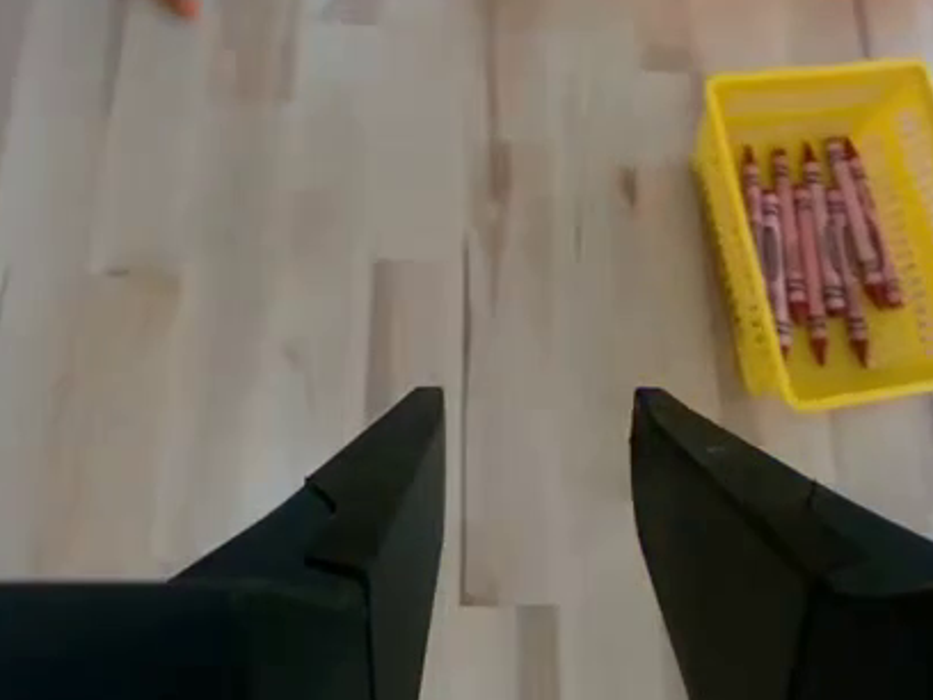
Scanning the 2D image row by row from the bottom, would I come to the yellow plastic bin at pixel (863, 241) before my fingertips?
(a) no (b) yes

(a)

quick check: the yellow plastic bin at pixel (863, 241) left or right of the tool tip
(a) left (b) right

(b)

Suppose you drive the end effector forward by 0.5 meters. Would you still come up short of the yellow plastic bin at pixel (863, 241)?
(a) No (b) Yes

(a)

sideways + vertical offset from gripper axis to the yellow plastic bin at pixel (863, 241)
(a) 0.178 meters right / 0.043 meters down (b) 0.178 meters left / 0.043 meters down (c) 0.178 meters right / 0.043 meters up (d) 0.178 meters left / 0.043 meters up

(a)

